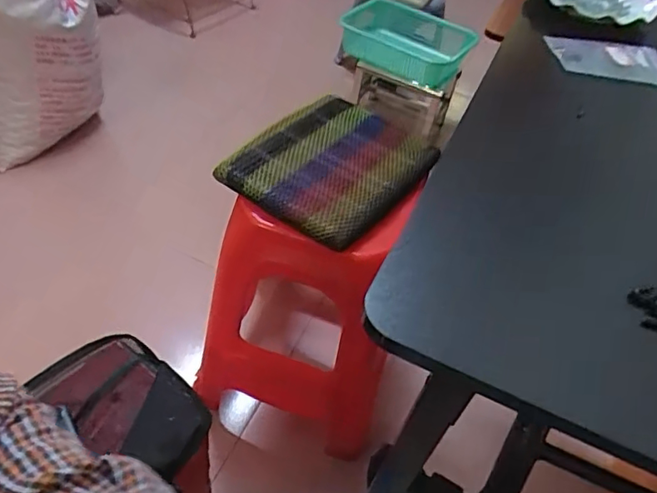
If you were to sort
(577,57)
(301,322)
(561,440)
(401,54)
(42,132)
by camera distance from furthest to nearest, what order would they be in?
(401,54) → (42,132) → (301,322) → (577,57) → (561,440)

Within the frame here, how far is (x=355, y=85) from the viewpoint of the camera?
2.062m

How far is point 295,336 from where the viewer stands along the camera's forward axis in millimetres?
1300

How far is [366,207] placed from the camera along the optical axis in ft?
2.759

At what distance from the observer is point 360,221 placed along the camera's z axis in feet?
2.696

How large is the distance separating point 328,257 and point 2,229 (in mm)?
1780

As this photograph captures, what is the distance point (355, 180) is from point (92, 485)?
2.096 ft

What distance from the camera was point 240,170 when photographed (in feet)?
2.718

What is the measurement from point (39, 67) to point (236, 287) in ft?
3.174

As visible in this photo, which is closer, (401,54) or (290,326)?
(290,326)

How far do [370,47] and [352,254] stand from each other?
1123 millimetres

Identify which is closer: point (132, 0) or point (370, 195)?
point (370, 195)

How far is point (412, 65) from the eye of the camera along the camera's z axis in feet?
5.710

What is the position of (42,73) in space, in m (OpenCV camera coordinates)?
(-0.753, -0.454, 1.448)

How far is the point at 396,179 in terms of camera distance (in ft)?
2.855

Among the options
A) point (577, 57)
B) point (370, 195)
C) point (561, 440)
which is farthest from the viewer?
point (370, 195)

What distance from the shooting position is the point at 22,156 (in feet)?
5.001

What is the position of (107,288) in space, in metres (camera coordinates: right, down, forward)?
(-0.907, 0.172, 2.261)

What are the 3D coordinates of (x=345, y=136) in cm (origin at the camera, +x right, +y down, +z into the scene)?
(2.7, -18.0, 92.1)

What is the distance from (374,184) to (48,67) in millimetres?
1055

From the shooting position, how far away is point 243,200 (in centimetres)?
81.9

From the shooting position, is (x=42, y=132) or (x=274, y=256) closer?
(x=274, y=256)

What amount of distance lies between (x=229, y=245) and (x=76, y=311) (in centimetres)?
155.3
